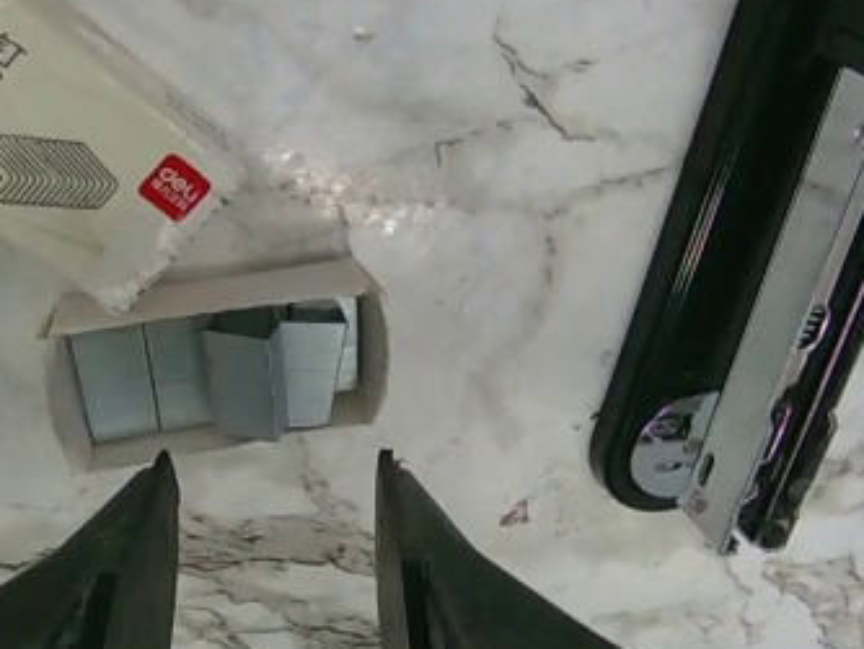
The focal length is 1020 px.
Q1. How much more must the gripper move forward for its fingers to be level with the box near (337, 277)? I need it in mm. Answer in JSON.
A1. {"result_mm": 43}

